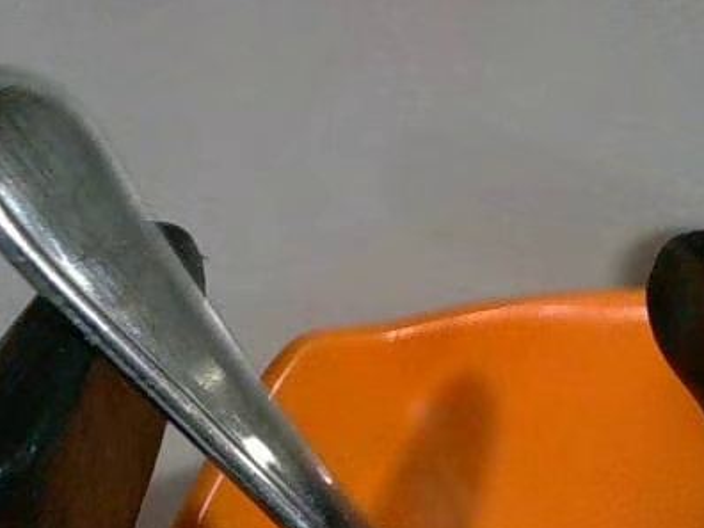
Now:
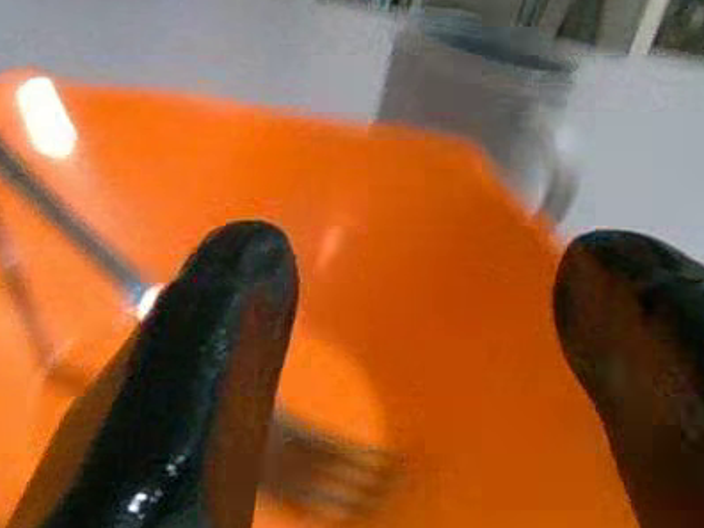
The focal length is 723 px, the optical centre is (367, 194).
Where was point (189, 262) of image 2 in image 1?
on the gripper
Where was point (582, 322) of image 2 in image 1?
on the gripper
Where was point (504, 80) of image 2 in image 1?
out of view
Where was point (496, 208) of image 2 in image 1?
out of view
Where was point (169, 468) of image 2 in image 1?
on the gripper
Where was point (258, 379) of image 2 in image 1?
on the gripper
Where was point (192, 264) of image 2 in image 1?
on the gripper
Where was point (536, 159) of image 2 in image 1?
out of view
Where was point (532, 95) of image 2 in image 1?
out of view
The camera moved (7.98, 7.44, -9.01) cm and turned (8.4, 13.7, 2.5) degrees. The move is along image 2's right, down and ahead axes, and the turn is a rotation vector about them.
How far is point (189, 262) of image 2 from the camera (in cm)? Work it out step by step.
Match in image 1: it moves with the camera, so can't triangulate
Depth by eye ≈ 8.6 cm
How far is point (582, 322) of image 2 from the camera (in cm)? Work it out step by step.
Match in image 1: it moves with the camera, so can't triangulate
Depth by eye ≈ 9.7 cm
